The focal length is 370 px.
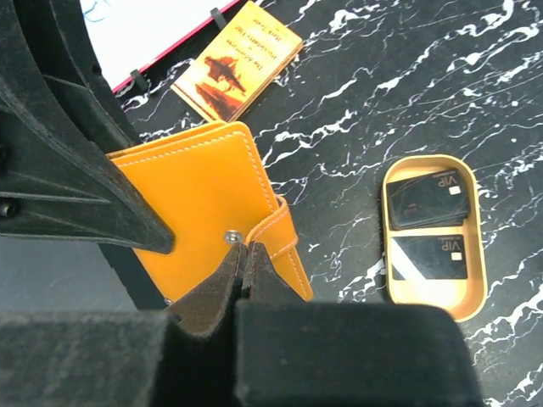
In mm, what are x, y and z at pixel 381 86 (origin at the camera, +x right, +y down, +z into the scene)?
(150, -161, 506)

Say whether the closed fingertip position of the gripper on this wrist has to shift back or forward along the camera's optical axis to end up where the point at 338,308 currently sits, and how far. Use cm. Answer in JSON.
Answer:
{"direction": "back", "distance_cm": 11.6}

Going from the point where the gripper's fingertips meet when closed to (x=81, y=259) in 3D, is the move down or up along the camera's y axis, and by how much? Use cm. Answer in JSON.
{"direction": "down", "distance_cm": 6.7}

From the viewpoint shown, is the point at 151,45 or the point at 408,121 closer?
the point at 408,121

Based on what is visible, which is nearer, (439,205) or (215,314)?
(215,314)

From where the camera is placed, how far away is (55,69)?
152 millimetres

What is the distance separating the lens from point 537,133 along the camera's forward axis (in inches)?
17.89

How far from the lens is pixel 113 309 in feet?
1.726

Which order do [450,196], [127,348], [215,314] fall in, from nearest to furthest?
[127,348], [215,314], [450,196]

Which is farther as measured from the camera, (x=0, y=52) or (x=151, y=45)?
(x=151, y=45)

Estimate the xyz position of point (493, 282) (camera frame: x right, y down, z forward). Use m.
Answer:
(0.262, 0.094, 0.434)

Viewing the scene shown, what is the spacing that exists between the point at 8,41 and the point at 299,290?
0.528 ft

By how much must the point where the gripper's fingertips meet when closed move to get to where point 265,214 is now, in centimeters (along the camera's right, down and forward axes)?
(0.8, -1.4, 1.5)

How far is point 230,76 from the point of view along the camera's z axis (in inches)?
20.95

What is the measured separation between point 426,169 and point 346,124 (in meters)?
0.121

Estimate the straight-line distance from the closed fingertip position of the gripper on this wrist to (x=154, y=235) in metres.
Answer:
0.049

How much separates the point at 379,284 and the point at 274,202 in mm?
340

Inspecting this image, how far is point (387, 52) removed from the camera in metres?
0.513

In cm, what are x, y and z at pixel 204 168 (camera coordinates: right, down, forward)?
(-2.8, -1.5, 15.3)

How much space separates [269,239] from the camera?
166 mm

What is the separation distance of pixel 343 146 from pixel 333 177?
46 mm

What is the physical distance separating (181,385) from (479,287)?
44.4 cm

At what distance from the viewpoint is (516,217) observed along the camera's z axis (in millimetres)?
442

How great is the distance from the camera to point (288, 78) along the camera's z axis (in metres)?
0.536

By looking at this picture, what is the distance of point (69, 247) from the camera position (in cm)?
56.0

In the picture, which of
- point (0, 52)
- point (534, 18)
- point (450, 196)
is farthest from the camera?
point (534, 18)
